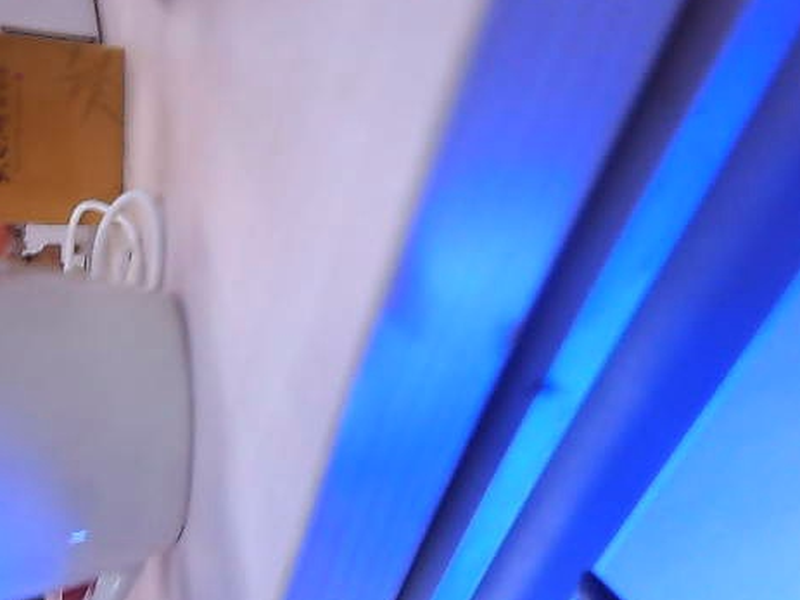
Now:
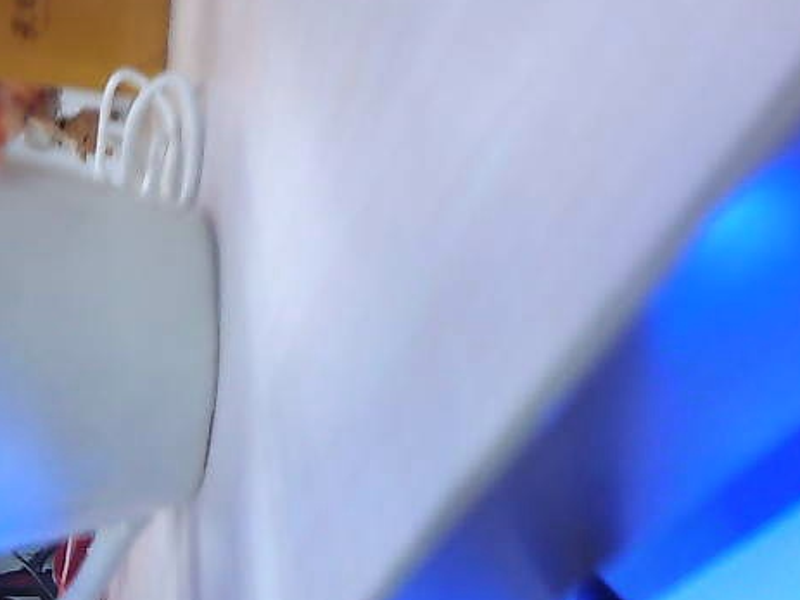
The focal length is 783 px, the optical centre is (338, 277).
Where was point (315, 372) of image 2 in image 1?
[271, 363]
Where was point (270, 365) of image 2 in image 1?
[237, 381]
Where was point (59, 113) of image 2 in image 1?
[25, 251]
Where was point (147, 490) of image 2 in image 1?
[140, 528]
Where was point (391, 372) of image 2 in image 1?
[318, 328]
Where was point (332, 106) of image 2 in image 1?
[266, 178]
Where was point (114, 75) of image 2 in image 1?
[78, 207]
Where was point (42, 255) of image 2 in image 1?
[45, 331]
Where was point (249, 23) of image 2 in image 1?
[199, 140]
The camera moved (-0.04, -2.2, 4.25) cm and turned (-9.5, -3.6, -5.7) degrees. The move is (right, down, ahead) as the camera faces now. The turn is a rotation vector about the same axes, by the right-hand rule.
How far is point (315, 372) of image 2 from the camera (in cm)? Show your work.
Match in image 1: (271, 363)
Lens distortion: small
Corrected for the turn = (271, 363) rotated by (9.5, 3.6, 5.7) degrees = (319, 228)
Parallax in y = 228 - 372 = -144 px
Pixels from centre = 228 - 277 = -49 px
Depth = (focal length · move down - pixels from centre · move ahead) / parallax = (783 · (-2.2) - (-49) · 4.25) / (-144) = (-1722.6 - (-208.25)) / (-144) = -1514.35 / (-144) = 10.5 cm
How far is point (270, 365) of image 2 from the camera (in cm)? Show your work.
Match in image 1: (237, 381)
Lens distortion: small
Corrected for the turn = (237, 381) rotated by (9.5, 3.6, 5.7) degrees = (284, 243)
Parallax in y = 243 - 365 = -122 px
Pixels from centre = 243 - 277 = -34 px
Depth = (focal length · move down - pixels from centre · move ahead) / parallax = (783 · (-2.2) - (-34) · 4.25) / (-122) = (-1722.6 - (-144.5)) / (-122) = -1578.1 / (-122) = 12.9 cm
